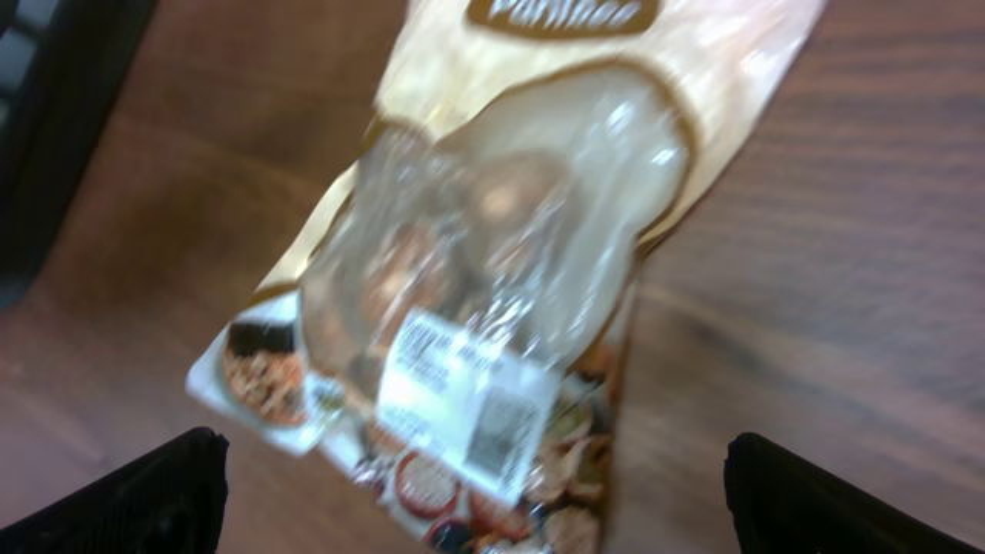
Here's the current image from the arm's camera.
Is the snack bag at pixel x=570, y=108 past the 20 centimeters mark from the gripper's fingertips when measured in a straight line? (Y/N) N
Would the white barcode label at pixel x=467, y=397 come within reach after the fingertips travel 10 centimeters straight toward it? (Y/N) Y
